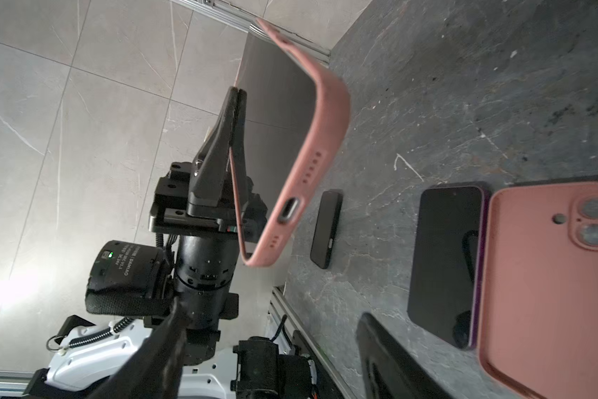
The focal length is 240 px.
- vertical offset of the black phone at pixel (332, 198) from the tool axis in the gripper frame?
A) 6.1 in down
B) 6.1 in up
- A) 6.1 in down
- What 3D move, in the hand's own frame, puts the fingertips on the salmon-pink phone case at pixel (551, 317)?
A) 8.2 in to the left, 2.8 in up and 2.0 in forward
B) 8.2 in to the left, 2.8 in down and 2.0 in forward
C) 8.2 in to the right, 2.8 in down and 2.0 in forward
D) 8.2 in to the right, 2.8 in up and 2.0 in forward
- C) 8.2 in to the right, 2.8 in down and 2.0 in forward
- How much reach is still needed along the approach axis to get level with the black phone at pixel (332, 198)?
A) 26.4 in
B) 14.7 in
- B) 14.7 in
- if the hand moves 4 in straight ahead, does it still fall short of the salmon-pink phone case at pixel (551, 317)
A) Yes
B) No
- B) No
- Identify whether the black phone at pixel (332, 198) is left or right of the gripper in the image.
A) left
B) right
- B) right
